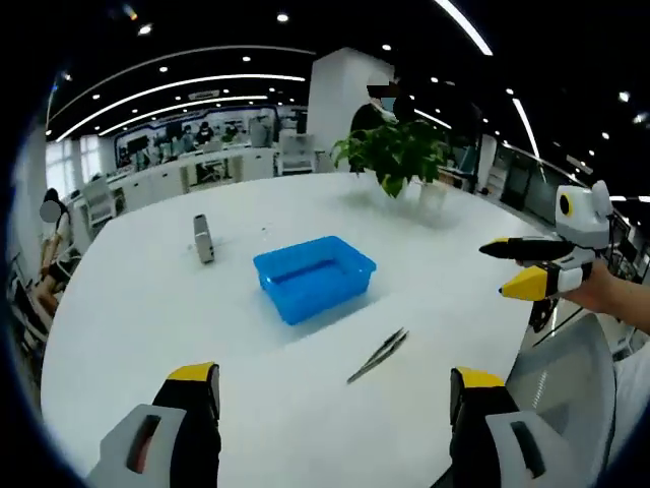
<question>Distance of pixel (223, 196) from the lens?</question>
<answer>73.0cm.</answer>
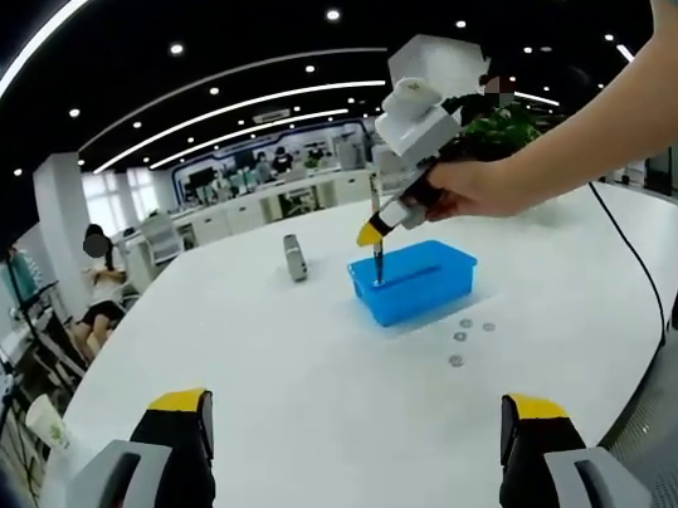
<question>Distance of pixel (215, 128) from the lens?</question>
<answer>489.1cm.</answer>
